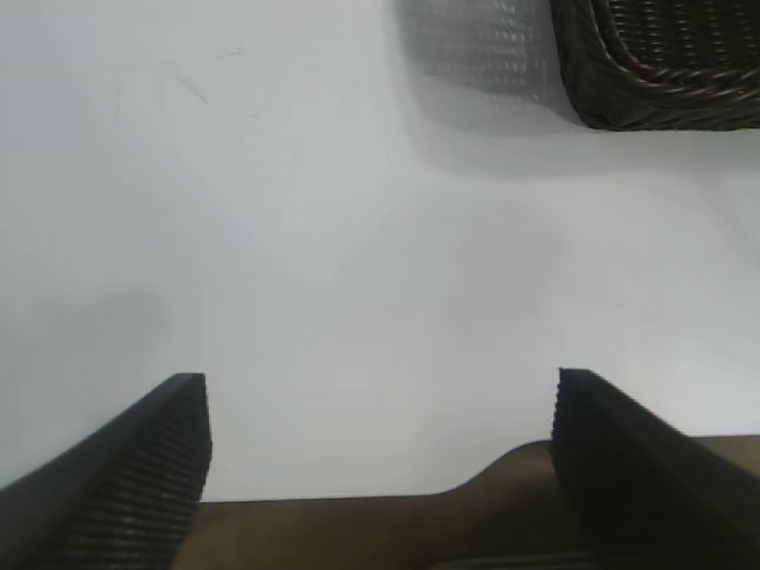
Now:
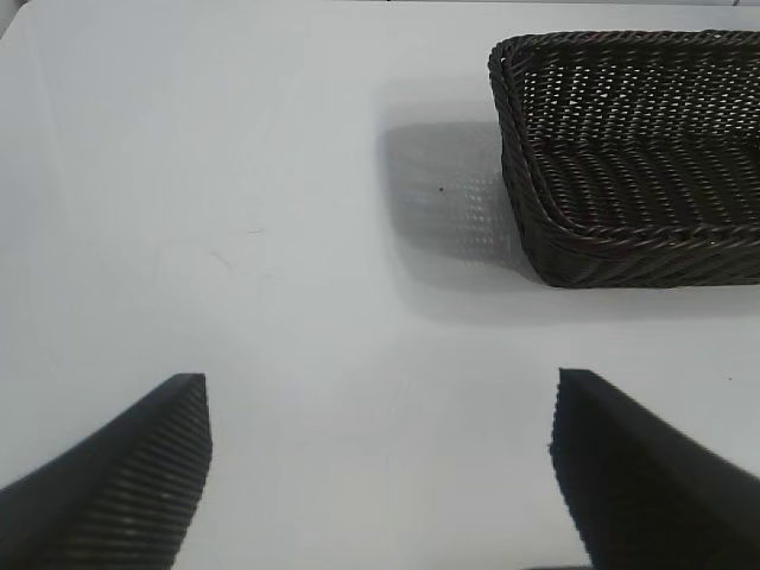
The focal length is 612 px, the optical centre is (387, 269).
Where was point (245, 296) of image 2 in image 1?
[227, 139]
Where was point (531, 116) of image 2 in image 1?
out of view
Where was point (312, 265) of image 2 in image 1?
[306, 100]
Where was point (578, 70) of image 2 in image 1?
out of view
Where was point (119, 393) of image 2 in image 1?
[92, 258]
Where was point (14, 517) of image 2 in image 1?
on the gripper
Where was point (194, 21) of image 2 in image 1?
out of view
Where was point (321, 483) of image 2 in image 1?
[323, 359]
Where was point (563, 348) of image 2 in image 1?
[598, 206]
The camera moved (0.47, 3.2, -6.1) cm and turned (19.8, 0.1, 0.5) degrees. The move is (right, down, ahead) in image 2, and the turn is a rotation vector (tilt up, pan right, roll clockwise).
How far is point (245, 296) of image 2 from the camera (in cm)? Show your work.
In image 1: (227, 139)
Lens distortion: small
Corrected for the turn = (227, 139) rotated by (-19.8, -0.1, -0.5) degrees = (228, 354)
Disparity in y = 354 - 296 = 58 px
Pixels from centre = 354 - 269 = 85 px
Depth = (focal length · move down - pixels from centre · move ahead) / disparity = (612 · 3.2 - 85 · (-6.1)) / 58 = (1958.4 - (-518.5)) / 58 = 2476.9 / 58 = 42.7 cm
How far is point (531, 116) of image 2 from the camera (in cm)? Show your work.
In image 1: out of view, so can't triangulate
Depth by eye ≈ 48.5 cm
